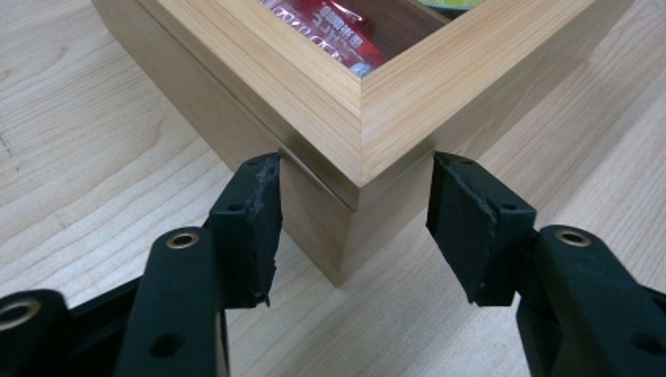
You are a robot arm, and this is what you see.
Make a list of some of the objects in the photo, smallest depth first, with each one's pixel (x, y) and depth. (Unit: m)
1. wooden box: [357, 151]; 0.082 m
2. red snack packet: [340, 33]; 0.143 m

